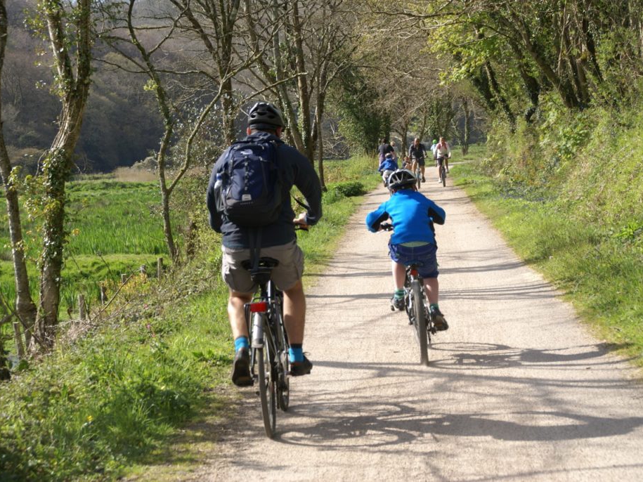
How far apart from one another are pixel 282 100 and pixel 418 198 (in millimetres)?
15461

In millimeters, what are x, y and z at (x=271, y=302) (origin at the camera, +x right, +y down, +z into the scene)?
(-321, 396, 4723)

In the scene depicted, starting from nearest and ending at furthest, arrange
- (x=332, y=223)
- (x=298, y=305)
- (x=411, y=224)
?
(x=298, y=305)
(x=411, y=224)
(x=332, y=223)

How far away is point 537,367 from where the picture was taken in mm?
5747

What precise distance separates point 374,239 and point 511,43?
314 inches

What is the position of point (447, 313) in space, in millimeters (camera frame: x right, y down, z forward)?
(1370, 780, 7915)

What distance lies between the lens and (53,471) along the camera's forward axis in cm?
401

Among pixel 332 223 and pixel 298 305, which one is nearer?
pixel 298 305

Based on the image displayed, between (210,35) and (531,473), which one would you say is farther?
(210,35)

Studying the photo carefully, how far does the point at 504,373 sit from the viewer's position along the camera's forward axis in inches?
223

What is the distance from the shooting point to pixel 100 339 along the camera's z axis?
6.88 m

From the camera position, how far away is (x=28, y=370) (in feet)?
22.1

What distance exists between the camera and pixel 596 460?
12.9ft

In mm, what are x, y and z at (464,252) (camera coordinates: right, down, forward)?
(2364, 191, 12045)

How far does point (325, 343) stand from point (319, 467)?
284 cm

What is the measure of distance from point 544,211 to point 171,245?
27.1ft

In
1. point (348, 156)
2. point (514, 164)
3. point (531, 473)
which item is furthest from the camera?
point (348, 156)

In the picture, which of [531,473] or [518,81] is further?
[518,81]

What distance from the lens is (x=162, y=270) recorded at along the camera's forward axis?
14121mm

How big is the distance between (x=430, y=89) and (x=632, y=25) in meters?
24.9

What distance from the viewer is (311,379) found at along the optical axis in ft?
19.1

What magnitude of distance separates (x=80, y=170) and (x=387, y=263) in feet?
18.5

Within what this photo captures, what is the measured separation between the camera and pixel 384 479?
3.88 metres
